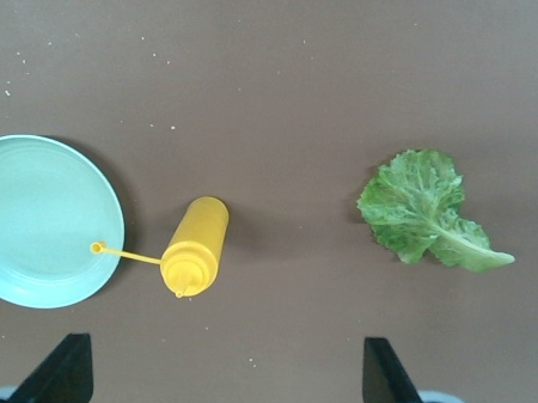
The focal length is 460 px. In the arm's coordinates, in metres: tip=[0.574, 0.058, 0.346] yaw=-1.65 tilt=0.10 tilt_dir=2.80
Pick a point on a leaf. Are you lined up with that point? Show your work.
Leaf: at (420, 208)
Where the gripper would land: (257, 166)
Gap right in the picture ≈ 0.173 m
Gap up in the picture ≈ -0.043 m
Picture right, in the arm's axes = (cos(yaw), sin(yaw)) = (cos(-1.65), sin(-1.65)) = (-0.079, -0.997)
Picture up, in the arm's axes = (-sin(yaw), cos(yaw)) = (0.997, -0.079)
Move = gap right * picture right + gap up * picture up = 0.173 * (-0.079, -0.997) + (-0.043) * (0.997, -0.079) = (-0.057, -0.169) m
New position = tip + move = (0.574, 0.058) + (-0.057, -0.169) = (0.517, -0.111) m
Length of the move = sqrt((-0.057)^2 + (-0.169)^2) = 0.178 m
Lined up (within 0.02 m)? 0.178 >= 0.02, so no
